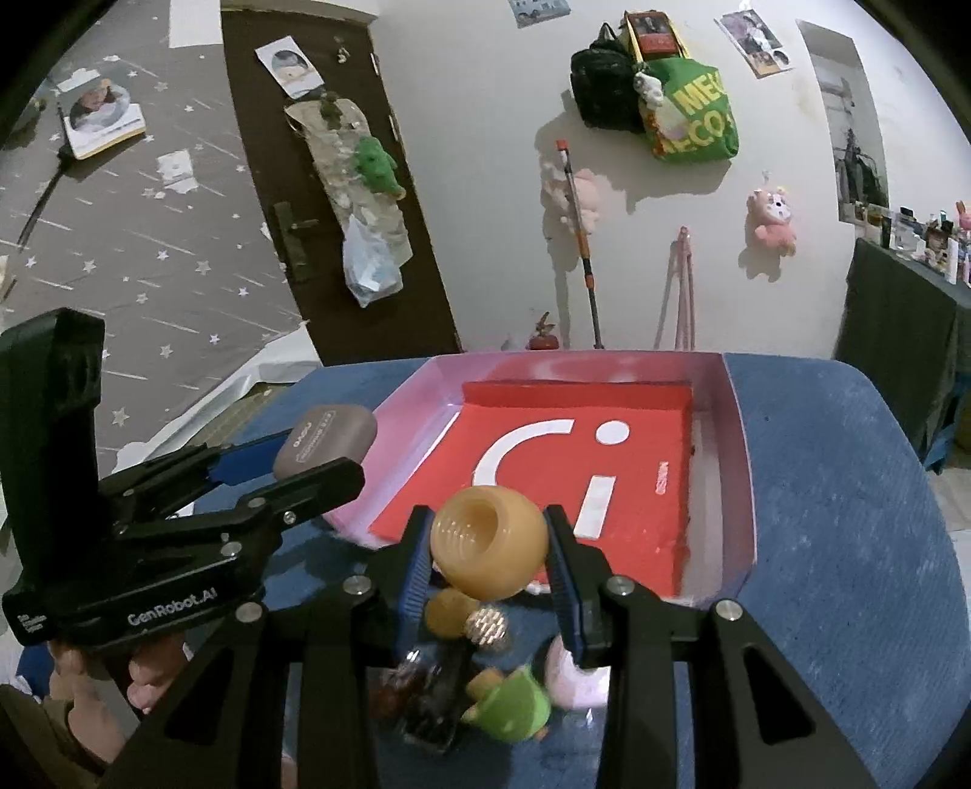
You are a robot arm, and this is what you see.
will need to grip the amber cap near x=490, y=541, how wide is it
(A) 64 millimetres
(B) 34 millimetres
B

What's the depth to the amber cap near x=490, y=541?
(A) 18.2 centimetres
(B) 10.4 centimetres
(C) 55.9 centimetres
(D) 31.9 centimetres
B

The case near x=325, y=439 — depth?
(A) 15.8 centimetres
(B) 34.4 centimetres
A

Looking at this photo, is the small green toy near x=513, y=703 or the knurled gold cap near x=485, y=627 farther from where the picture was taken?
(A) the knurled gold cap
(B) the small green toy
A

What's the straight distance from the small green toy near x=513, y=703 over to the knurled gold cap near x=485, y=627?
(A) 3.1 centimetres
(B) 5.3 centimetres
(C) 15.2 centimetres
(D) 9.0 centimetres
B

